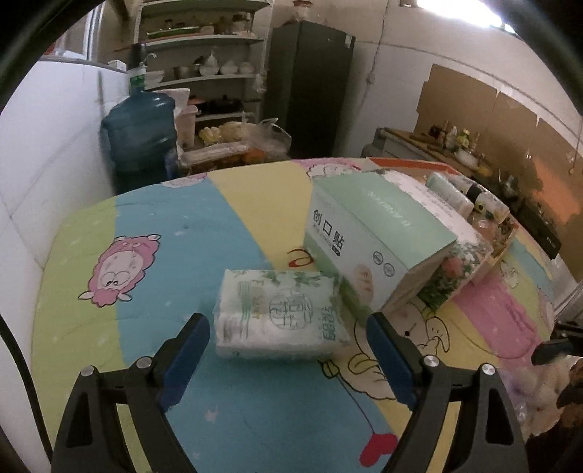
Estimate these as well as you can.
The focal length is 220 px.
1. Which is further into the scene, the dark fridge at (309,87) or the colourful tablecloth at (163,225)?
dark fridge
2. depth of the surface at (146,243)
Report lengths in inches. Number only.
6.8
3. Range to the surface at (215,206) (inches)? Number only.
8.6
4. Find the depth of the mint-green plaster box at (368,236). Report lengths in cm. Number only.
11.5
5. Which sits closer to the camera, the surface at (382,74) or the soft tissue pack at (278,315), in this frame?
soft tissue pack at (278,315)
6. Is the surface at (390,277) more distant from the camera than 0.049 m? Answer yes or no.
yes
